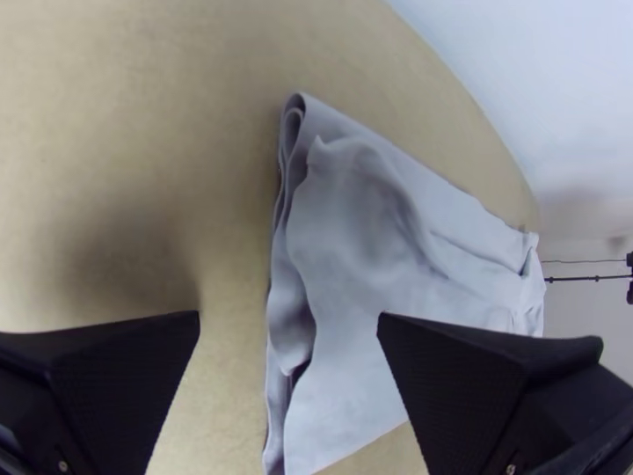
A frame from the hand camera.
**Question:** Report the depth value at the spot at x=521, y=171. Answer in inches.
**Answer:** approx. 27 in

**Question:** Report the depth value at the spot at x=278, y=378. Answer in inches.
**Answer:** approx. 5 in

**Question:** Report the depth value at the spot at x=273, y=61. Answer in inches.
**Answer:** approx. 6 in

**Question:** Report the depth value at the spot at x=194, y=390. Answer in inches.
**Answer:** approx. 4 in

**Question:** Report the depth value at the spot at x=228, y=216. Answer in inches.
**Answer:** approx. 5 in

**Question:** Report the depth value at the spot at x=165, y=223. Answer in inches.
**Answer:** approx. 4 in

